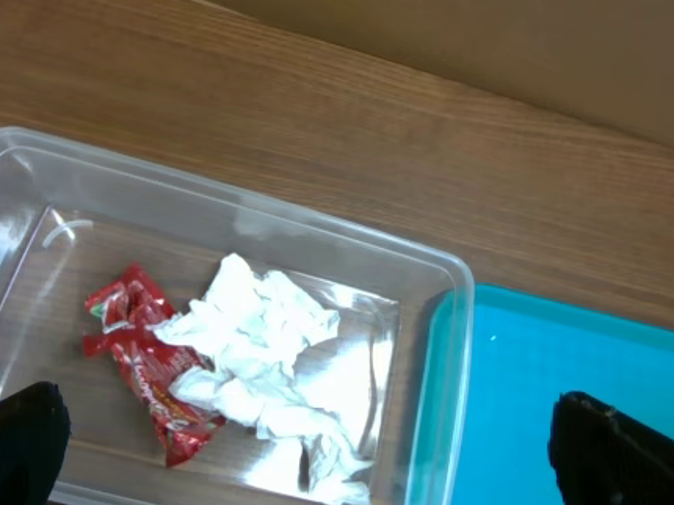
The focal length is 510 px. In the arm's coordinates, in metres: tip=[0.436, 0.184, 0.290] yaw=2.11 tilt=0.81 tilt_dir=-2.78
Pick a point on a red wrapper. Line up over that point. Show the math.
Red wrapper: pixel (129, 306)
Where the gripper would land: (233, 409)
Gap right in the picture ≈ -0.076 m
Gap up in the picture ≈ 0.066 m
Picture right, in the arm's axes = (cos(yaw), sin(yaw)) = (cos(2.11), sin(2.11)) = (-0.513, 0.858)
Picture up, in the arm's axes = (-sin(yaw), cos(yaw)) = (-0.858, -0.513)
Move = gap right * picture right + gap up * picture up = -0.076 * (-0.513, 0.858) + 0.066 * (-0.858, -0.513) = (-0.018, -0.099) m
New position = tip + move = (0.436, 0.184) + (-0.018, -0.099) = (0.418, 0.085) m
Length of the move = sqrt((-0.018)^2 + (-0.099)^2) = 0.101 m
Lined up before the move (within 0.02 m)? 0.101 >= 0.02, so no
